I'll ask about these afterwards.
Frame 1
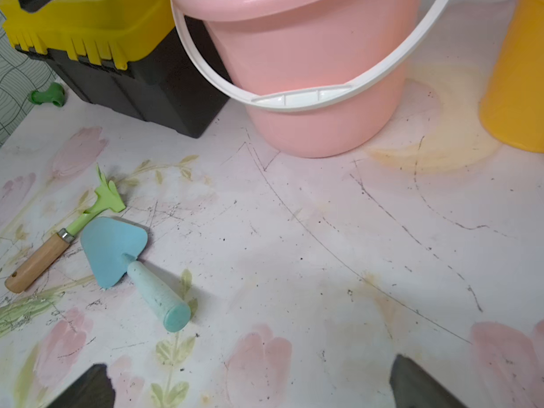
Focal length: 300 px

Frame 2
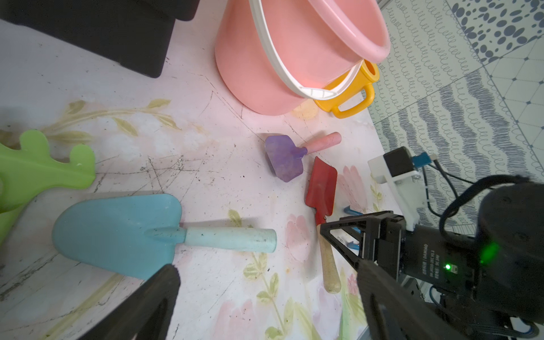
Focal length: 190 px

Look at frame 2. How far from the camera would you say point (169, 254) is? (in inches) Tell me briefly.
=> Point (169, 254) sits about 7.4 in away.
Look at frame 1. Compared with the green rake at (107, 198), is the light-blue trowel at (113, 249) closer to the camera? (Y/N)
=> Y
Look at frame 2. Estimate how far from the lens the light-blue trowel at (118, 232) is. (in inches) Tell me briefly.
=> Estimated at 6.6 in.
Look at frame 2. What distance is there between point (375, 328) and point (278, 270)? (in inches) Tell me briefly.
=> Approximately 7.4 in.
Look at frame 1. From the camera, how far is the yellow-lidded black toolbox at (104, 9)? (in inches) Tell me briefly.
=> 10.9 in, roughly.
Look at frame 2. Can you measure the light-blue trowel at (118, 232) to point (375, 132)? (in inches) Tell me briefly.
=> Estimated: 26.0 in.
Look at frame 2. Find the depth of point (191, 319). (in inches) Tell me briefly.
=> It's roughly 7.3 in from the lens.
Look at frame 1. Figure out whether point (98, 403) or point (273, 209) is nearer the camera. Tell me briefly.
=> Should be point (98, 403).
